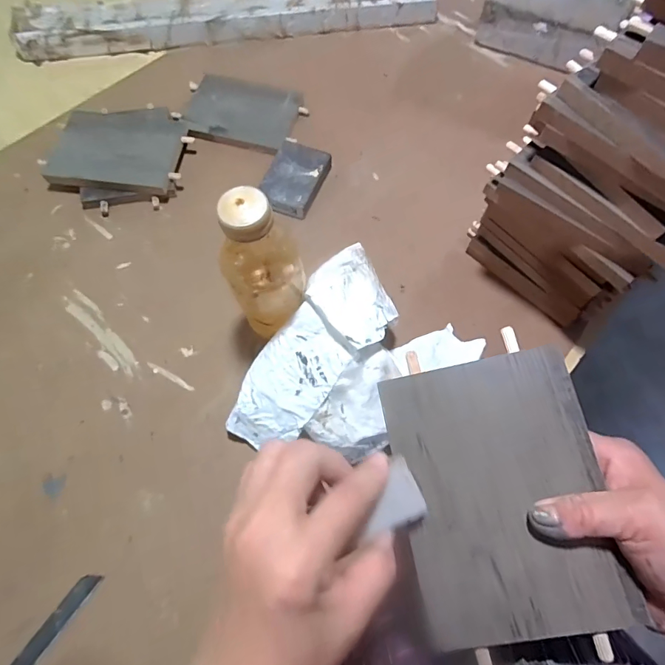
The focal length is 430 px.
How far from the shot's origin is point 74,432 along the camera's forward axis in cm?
46.1

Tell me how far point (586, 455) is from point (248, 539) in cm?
19.1

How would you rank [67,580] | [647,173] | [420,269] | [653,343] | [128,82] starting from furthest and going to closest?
[653,343] → [128,82] → [420,269] → [67,580] → [647,173]

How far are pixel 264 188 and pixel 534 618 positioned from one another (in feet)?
1.650

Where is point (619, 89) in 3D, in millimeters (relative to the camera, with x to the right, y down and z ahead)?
(213, -180, 304)

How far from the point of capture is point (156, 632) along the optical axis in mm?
403

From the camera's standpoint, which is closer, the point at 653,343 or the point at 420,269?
the point at 420,269

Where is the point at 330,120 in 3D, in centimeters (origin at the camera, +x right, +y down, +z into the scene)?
(-0.2, -31.9, 63.3)

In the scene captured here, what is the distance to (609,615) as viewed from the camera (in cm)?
23.0

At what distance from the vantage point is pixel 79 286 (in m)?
0.523

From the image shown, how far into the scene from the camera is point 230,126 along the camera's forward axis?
1.992 feet

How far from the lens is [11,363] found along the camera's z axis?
0.485 meters

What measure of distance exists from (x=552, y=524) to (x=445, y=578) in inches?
2.66

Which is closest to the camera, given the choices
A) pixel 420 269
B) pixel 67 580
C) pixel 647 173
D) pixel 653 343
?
pixel 647 173

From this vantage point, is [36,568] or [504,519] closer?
[504,519]

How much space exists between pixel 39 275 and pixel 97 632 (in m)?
0.388

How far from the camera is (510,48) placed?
704 millimetres

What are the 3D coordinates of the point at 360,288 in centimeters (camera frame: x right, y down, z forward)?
(2.8, -4.4, 42.7)

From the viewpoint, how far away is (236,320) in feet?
1.682

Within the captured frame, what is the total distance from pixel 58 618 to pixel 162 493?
126mm

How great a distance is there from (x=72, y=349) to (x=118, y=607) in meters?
0.265

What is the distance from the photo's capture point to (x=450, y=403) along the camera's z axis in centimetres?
27.2

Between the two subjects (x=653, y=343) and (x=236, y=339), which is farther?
(x=653, y=343)
